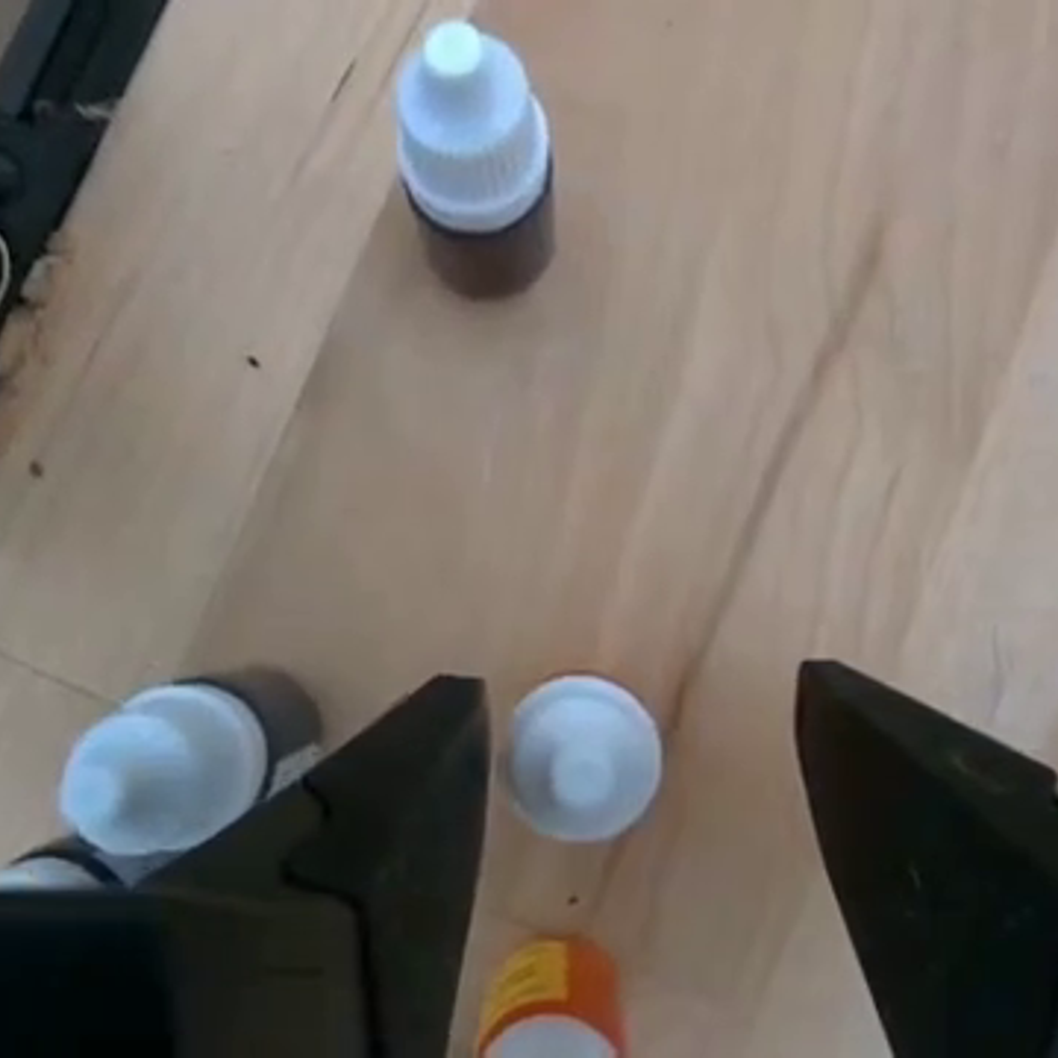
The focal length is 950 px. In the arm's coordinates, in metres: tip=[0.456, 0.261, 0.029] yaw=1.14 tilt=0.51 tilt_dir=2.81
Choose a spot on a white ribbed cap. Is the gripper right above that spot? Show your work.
White ribbed cap: pixel (586, 736)
Spot straight below the gripper: (646, 697)
Error right in the picture ≈ -0.007 m
Error up in the picture ≈ -0.003 m
Picture right, in the arm's axes = (cos(yaw), sin(yaw)) = (cos(1.14), sin(1.14)) = (0.418, 0.909)
Picture up, in the arm's axes = (-sin(yaw), cos(yaw)) = (-0.909, 0.418)
Move = error right × picture right + error up × picture up = -0.007 × (0.418, 0.909) + (-0.003) × (-0.909, 0.418) = (0.000, -0.008) m
New position = tip + move = (0.456, 0.261) + (0.000, -0.008) = (0.456, 0.253) m
Length of the move = √(0.000² + (-0.008)²) = 0.008 m
Lined up (within 0.02 m)? 0.008 < 0.02, so yes
